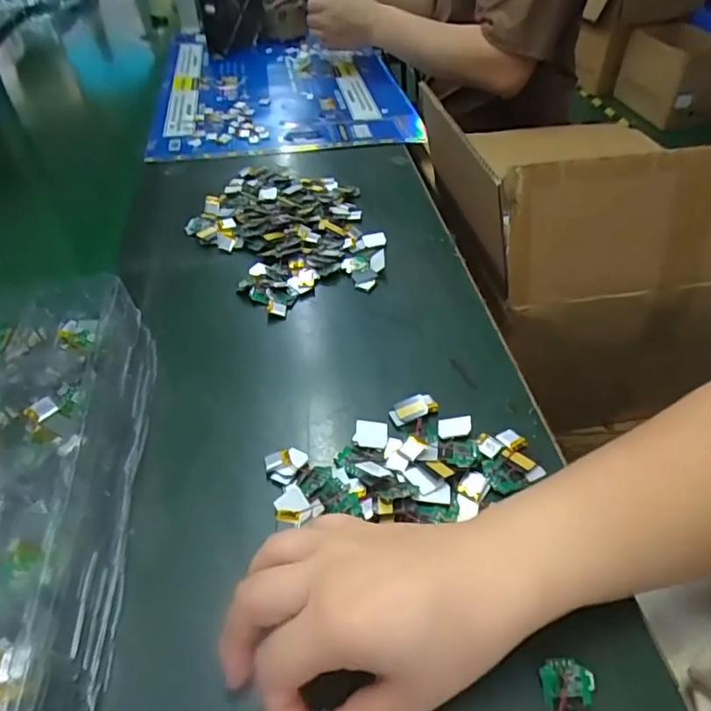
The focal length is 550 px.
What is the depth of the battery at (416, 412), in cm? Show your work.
Edges: (390, 418), (435, 401)
Actual span ≈ 3.4 cm
Apparent span = sqrt((435 - 390)^2 + (418 - 401)^2) = 48 px
Depth = focal length * actual span / apparent span = 550 * 3.4 / 48 = 39.0 cm
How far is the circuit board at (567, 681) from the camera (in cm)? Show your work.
Edges: (540, 684), (595, 684)
Actual span ≈ 2.6 cm
Apparent span = 595 - 540 = 55 px
Depth = focal length * actual span / apparent span = 550 * 2.6 / 55 = 26.0 cm
